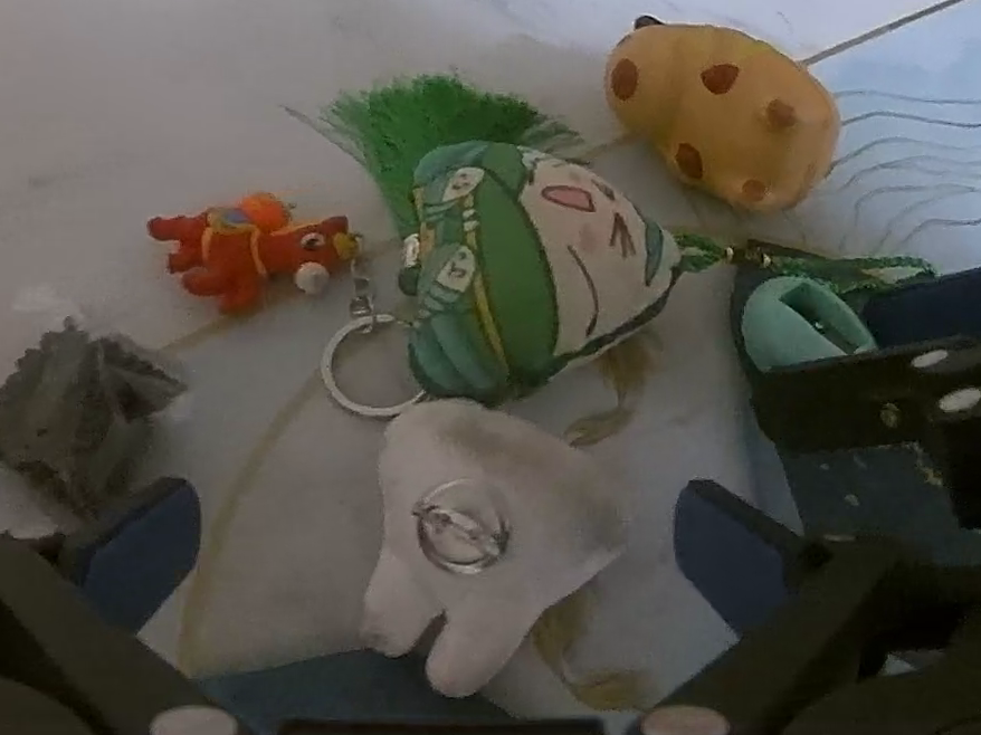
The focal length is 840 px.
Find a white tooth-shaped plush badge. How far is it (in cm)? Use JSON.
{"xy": [501, 518], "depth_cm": 15.3}
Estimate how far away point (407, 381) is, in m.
0.205
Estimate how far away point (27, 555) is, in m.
0.091
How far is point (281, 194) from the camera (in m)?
0.246
